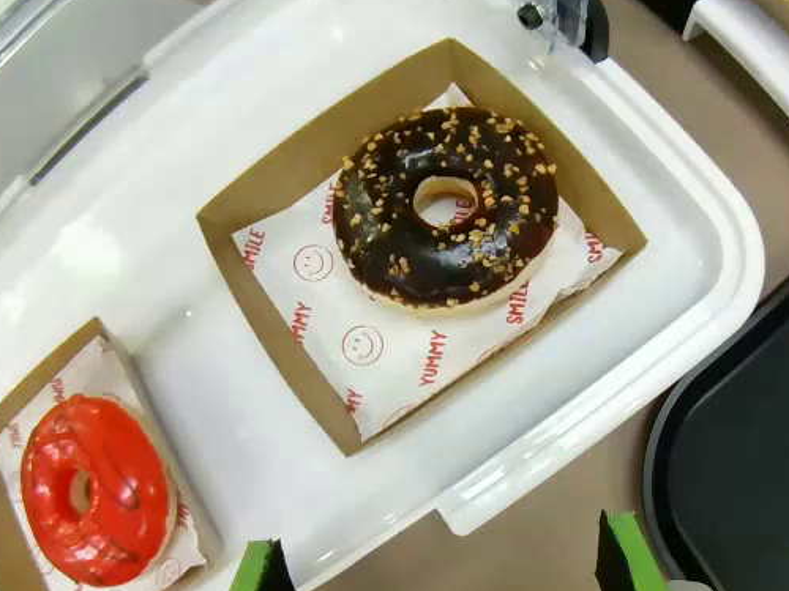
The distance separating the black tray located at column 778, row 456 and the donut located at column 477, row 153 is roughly 185 mm.
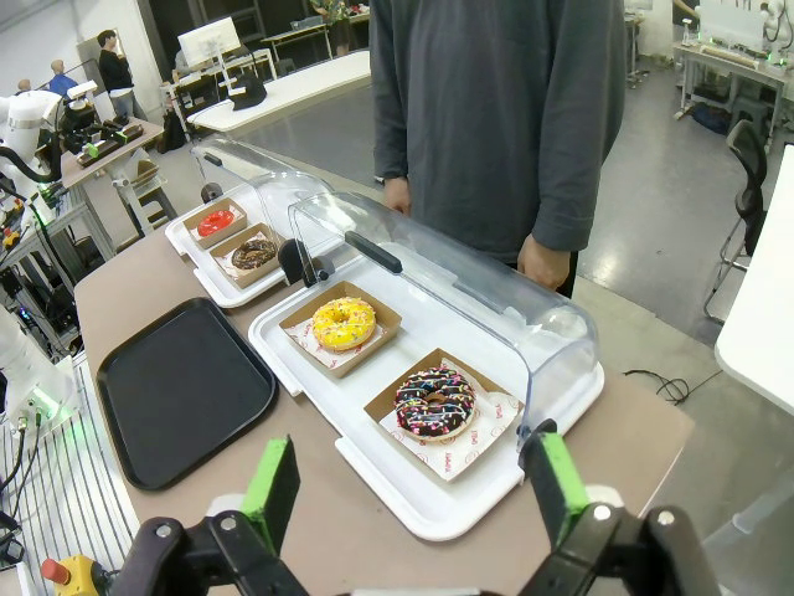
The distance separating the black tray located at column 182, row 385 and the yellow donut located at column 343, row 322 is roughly 277 mm.
